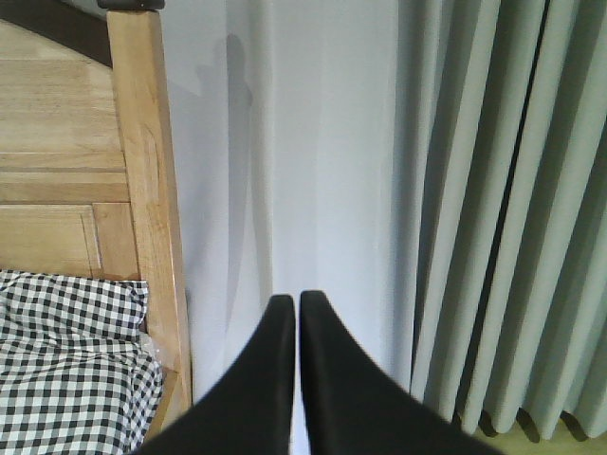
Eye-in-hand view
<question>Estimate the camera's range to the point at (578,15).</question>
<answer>approx. 0.902m</answer>
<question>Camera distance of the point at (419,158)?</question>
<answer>approx. 0.932m</answer>
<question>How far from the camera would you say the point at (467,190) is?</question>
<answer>approx. 1.031m</answer>
